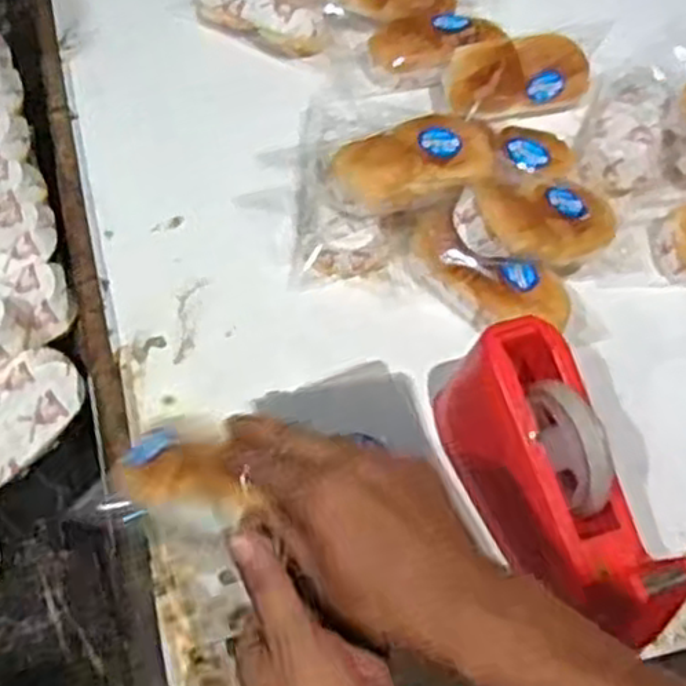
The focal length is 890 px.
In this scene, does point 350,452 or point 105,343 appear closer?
point 350,452

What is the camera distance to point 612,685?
40.5cm

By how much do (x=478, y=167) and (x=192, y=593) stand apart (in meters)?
0.39

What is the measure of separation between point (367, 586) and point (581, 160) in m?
0.52

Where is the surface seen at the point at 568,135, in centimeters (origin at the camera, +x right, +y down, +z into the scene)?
(22.3, -21.1, 90.1)

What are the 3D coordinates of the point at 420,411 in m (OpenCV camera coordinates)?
(0.056, 0.047, 0.694)

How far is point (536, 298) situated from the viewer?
2.363 ft

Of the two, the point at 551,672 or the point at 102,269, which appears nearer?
the point at 551,672

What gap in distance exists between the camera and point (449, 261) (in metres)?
0.72

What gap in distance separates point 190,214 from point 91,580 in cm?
30.8

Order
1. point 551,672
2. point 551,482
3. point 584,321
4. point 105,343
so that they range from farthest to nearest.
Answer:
point 584,321, point 105,343, point 551,482, point 551,672

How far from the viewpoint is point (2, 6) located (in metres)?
1.32

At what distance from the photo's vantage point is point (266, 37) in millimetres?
893

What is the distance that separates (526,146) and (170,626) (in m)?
0.49

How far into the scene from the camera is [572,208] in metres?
0.72

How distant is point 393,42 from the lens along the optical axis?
865 mm

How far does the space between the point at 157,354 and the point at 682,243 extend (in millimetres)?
444

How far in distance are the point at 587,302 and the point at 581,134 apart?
0.18 meters

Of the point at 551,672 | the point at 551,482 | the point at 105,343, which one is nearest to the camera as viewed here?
the point at 551,672

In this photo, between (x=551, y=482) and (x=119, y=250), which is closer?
(x=551, y=482)

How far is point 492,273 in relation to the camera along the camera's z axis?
0.72 meters

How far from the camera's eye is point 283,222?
2.503 ft

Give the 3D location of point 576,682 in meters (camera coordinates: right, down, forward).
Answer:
(0.094, 0.137, 0.406)
